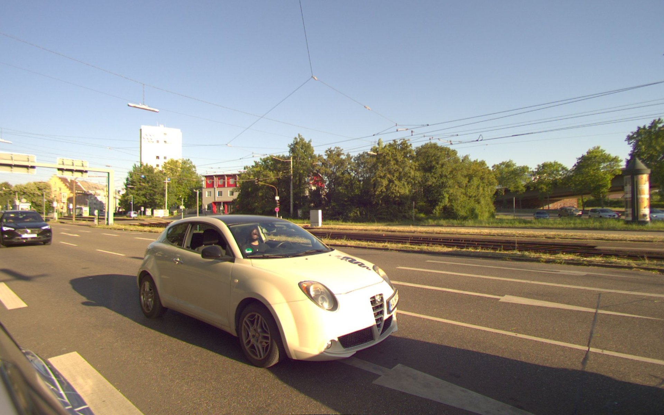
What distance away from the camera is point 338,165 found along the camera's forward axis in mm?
53900

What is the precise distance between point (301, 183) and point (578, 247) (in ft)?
164

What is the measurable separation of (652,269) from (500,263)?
10.9ft

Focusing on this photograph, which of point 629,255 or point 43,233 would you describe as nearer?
point 629,255

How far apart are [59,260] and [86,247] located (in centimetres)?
517

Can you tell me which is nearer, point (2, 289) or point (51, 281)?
point (2, 289)

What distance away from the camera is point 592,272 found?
8.33 meters

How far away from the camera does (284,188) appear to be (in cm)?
6237

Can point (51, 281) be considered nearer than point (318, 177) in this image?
Yes

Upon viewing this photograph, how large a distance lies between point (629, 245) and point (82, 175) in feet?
143

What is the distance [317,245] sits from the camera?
474 cm

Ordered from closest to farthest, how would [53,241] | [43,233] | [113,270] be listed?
[113,270], [43,233], [53,241]

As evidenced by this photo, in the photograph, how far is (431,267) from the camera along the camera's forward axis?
30.2ft

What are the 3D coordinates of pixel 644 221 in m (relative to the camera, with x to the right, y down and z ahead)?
(23.78, 1.14, 25.87)

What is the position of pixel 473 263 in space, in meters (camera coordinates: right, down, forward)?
(4.26, 1.62, 10.00)

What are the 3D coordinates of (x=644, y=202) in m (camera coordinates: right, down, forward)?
(23.87, -0.26, 25.90)

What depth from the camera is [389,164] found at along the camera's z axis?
149 feet

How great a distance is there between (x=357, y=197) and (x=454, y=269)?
43.1 meters

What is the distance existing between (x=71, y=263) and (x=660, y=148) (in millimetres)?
76434

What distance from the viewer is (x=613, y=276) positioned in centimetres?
753

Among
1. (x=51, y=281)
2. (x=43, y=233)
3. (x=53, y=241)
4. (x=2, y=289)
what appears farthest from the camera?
(x=53, y=241)

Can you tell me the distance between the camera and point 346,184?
60.0 metres

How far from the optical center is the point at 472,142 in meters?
20.3
